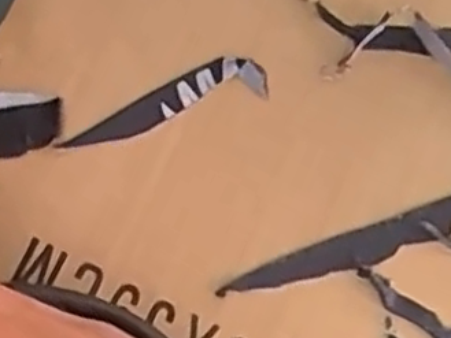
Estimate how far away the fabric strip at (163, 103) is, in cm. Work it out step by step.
Endpoints: (57, 145), (267, 78)
Actual size ≈ 7.3 cm
Size in pixels = √((267 − 57)² + (145 − 78)²) = 220 px
Focal length ≈ 890 px
Depth = focal length × actual size ÷ size in pixels = 890 × 7.3 ÷ 220 = 29.5 cm
